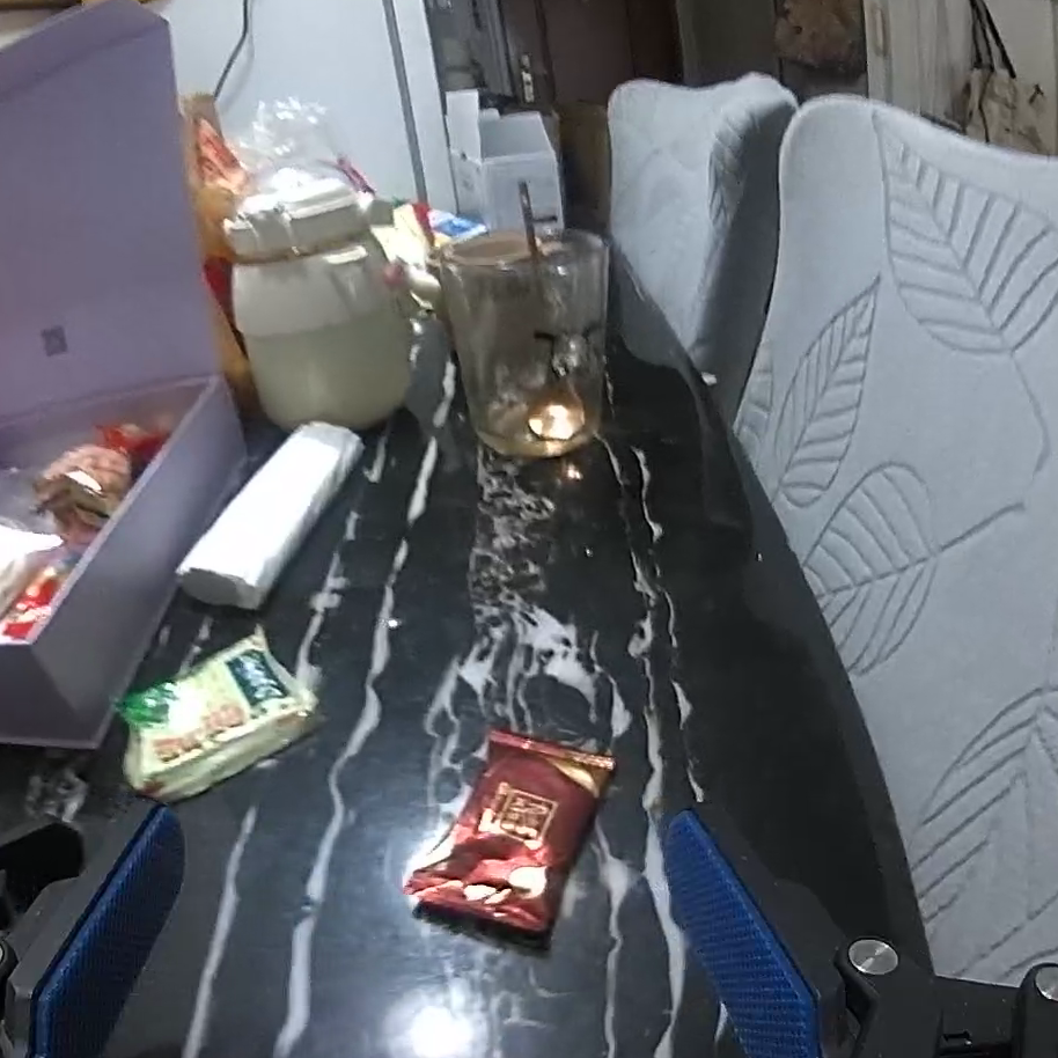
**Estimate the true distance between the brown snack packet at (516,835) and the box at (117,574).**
Around 19.1 cm.

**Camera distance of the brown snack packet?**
I'd say 19.6 cm.

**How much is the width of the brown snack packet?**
Looks like 3.7 cm.

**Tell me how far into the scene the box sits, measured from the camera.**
Maybe 27.6 cm.

